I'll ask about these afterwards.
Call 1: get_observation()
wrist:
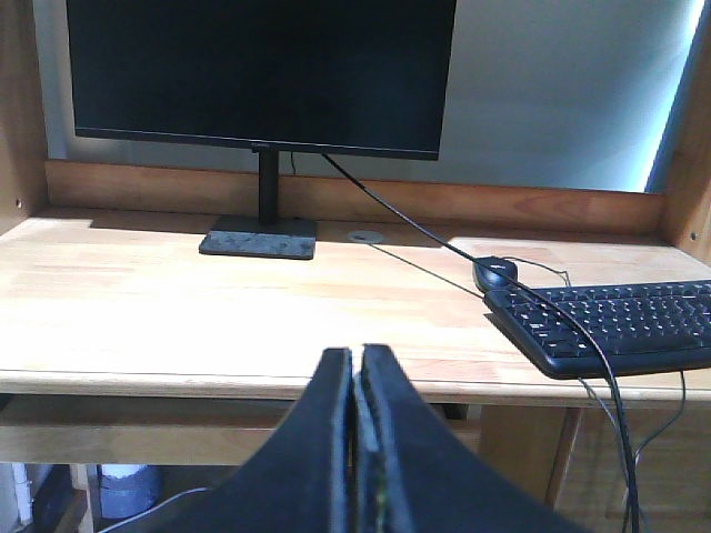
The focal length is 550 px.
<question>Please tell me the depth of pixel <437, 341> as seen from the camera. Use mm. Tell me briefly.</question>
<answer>About 644 mm from the camera.</answer>
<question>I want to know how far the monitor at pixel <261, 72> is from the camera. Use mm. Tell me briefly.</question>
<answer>About 803 mm from the camera.</answer>
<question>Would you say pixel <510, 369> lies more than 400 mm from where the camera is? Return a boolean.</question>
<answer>true</answer>
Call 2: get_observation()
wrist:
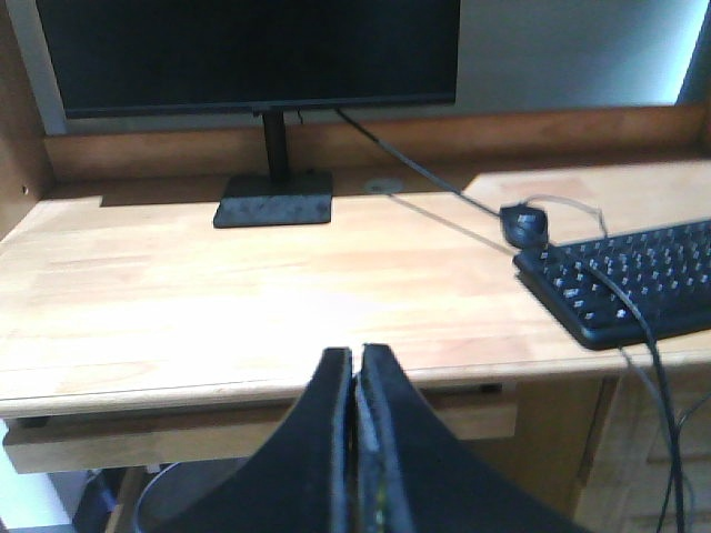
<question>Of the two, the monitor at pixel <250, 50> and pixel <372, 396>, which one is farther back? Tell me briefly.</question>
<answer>Looks like the monitor at pixel <250, 50>.</answer>
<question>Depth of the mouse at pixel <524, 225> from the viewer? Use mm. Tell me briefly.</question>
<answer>It's 709 mm away.</answer>
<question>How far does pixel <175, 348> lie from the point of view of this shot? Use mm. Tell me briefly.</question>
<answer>567 mm from the camera.</answer>
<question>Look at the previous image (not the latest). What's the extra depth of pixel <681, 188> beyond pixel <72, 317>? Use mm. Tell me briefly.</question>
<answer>Roughly 382 mm farther from the camera.</answer>
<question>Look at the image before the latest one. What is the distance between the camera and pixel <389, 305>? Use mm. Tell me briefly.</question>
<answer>Pixel <389, 305> sits about 724 mm away.</answer>
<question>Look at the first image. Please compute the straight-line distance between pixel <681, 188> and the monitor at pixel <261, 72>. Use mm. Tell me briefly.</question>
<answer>Straight line: 776 mm.</answer>
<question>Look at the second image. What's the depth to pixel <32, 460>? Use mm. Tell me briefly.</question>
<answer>About 568 mm from the camera.</answer>
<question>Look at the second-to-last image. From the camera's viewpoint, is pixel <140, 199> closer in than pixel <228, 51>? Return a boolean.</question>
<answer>false</answer>
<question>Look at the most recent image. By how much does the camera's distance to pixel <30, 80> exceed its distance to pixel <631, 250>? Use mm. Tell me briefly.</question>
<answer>Around 220 mm deeper.</answer>
